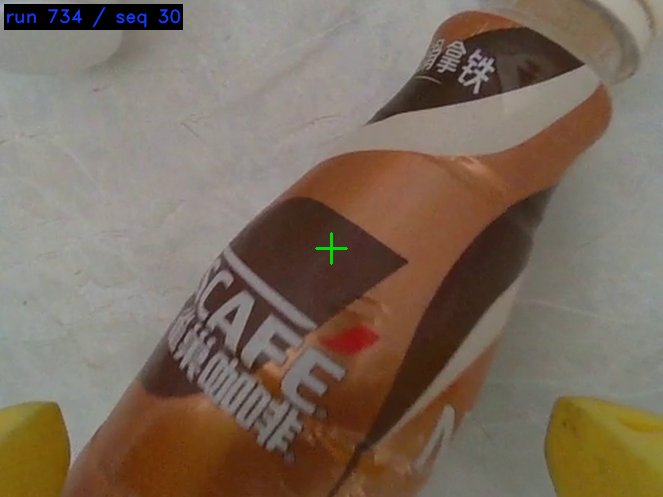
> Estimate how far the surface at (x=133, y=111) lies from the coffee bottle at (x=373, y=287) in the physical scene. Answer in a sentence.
The distance is about 4.3 inches.
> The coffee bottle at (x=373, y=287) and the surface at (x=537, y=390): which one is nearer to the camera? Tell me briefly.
Closer: the coffee bottle at (x=373, y=287)
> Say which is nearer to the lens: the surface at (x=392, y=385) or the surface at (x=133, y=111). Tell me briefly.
The surface at (x=392, y=385), it seems.
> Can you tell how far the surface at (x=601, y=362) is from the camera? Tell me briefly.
About 5.0 inches.
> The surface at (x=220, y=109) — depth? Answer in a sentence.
The depth is 6.1 inches.
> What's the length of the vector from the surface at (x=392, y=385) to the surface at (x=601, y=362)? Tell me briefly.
roughly 2.5 inches
